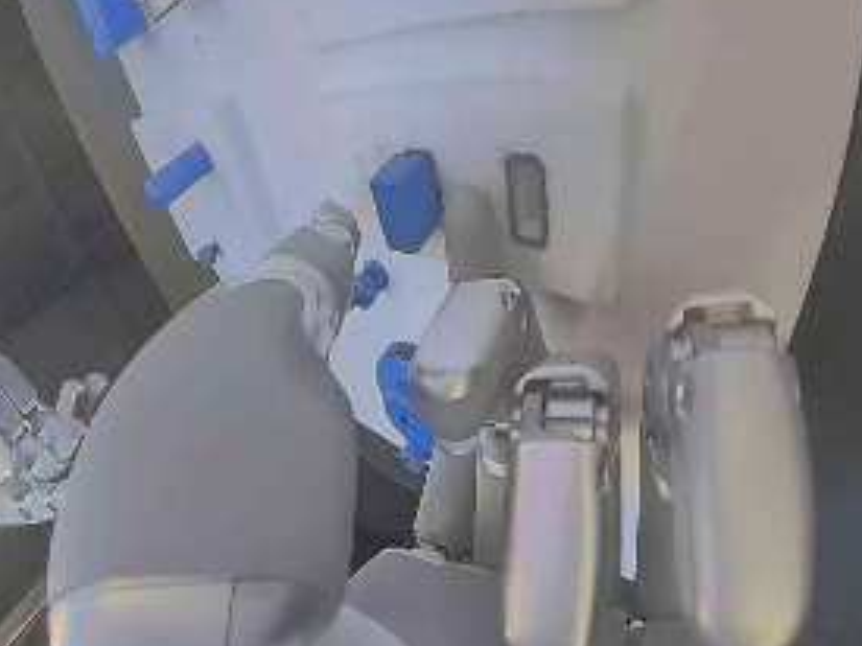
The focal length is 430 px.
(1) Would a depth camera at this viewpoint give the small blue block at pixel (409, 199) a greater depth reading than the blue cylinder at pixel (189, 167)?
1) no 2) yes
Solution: 1)
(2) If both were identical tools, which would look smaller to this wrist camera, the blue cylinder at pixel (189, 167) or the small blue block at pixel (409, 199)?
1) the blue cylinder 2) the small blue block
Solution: 1)
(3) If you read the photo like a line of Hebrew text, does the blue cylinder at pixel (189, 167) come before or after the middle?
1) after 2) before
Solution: 1)
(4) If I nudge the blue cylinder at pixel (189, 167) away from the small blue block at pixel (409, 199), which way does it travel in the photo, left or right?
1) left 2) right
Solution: 1)
